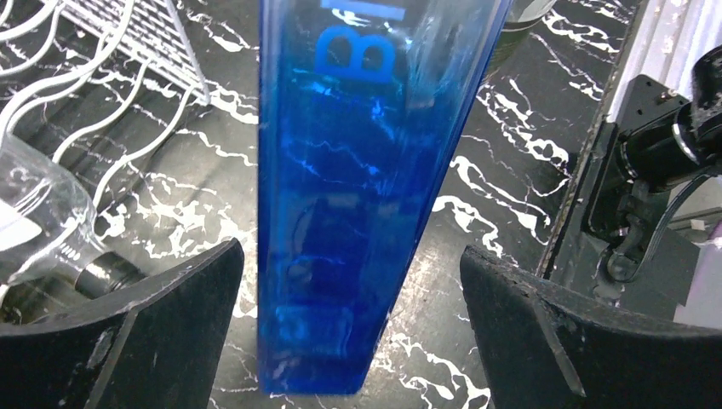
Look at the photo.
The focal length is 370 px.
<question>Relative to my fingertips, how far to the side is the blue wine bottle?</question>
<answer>0.4 inches to the right</answer>
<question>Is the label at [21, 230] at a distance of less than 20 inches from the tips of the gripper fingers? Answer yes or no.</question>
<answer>Yes</answer>
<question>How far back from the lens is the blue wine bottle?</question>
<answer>4.7 inches</answer>
